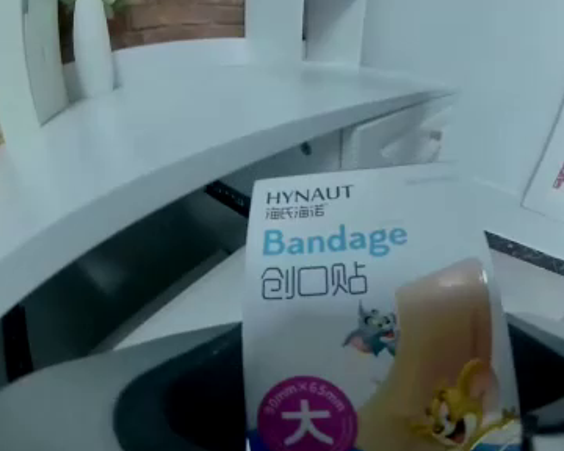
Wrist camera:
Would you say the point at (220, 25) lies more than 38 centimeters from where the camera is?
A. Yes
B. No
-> A.
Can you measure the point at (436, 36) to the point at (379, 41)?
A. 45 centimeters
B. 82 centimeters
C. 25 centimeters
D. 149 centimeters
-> C.
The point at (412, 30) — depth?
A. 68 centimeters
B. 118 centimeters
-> A.
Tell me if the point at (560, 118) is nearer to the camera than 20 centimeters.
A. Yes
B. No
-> B.
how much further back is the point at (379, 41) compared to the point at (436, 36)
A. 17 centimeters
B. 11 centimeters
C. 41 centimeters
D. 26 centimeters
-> A.
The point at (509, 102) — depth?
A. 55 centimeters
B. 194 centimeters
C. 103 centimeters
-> A.
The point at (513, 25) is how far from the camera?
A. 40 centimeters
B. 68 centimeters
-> A.
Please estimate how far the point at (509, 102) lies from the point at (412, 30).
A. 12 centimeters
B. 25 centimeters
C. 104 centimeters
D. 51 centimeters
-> D.
